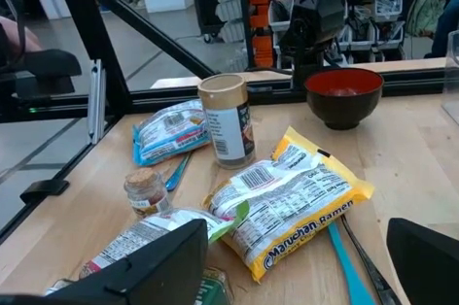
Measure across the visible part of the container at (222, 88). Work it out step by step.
Real size: about 5.3 cm
Edge pixels: (208, 126), (250, 116)
Size in pixels = sqrt((250 - 208)^2 + (126 - 116)^2) = 43 px
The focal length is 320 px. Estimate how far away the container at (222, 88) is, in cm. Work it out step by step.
Distance from the camera = focal length * real size / size in pixels = 320 * 5.3 / 43 = 39.4 cm
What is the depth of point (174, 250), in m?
0.079
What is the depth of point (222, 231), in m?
0.231
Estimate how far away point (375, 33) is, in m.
1.973
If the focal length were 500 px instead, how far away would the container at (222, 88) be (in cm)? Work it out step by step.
Distance from the camera = focal length * real size / size in pixels = 500 * 5.3 / 43 = 61.6 cm
